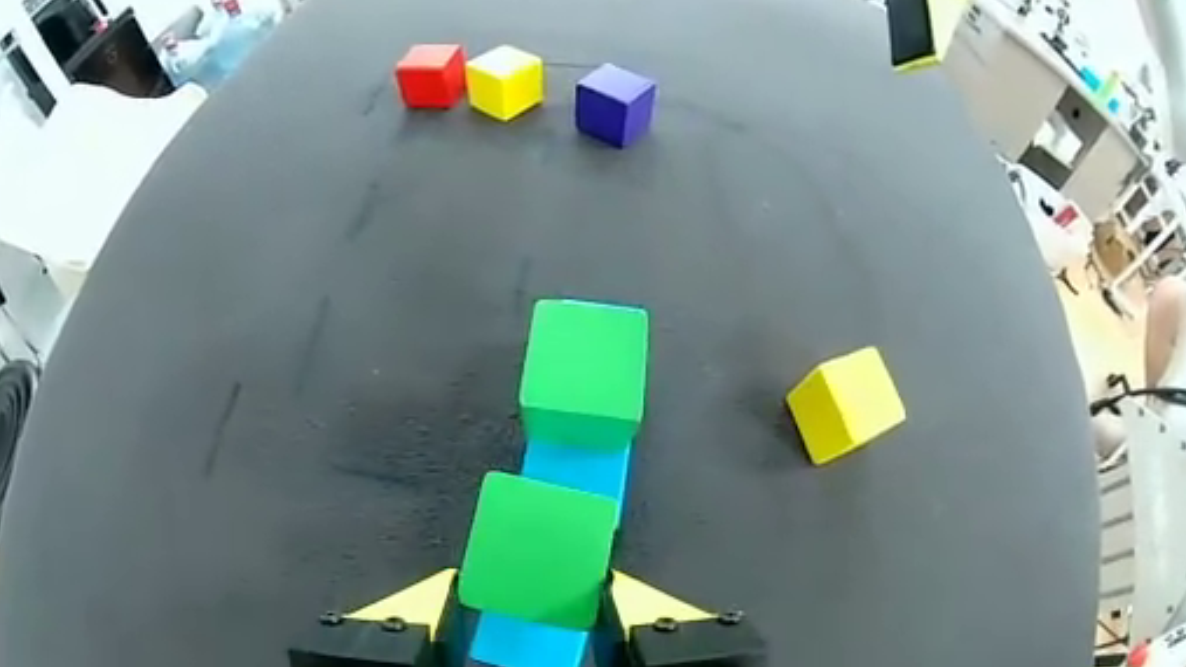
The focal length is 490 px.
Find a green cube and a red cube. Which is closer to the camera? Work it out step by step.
Green cube: pixel (539, 537), depth ~ 10.5 cm
Red cube: pixel (429, 73), depth ~ 23.1 cm
Compare the depths: 10.5 < 23.1
Closer to the camera: green cube
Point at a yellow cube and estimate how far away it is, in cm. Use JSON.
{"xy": [845, 403], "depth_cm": 14.3}
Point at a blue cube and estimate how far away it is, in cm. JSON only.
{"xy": [616, 99], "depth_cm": 20.7}
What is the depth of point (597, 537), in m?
0.10
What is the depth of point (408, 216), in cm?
22.1
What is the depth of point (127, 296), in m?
0.22
